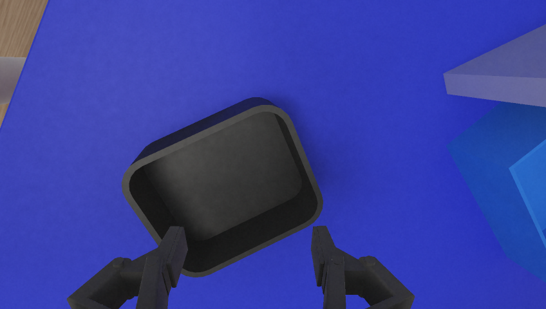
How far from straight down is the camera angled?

20 deg

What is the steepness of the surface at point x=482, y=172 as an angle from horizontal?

90 deg

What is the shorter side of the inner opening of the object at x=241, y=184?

10 cm

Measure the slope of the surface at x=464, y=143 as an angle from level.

90 deg

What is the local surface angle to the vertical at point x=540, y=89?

0 deg

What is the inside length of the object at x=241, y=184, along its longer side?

12 cm

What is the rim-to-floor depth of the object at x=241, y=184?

4 cm

